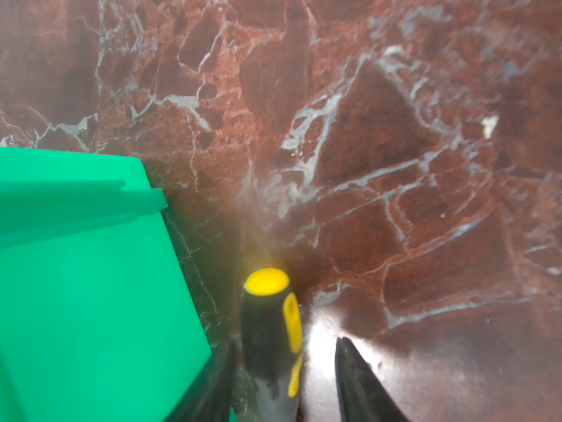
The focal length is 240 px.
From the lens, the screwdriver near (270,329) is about 9.0 cm away.
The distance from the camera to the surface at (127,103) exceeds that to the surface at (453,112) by 4.9 cm.
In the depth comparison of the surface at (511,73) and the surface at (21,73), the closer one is the surface at (511,73).
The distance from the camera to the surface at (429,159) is 8.5 cm.
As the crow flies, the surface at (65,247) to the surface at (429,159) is 13.3 cm.
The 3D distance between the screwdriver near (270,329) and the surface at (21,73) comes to 22.0 cm.
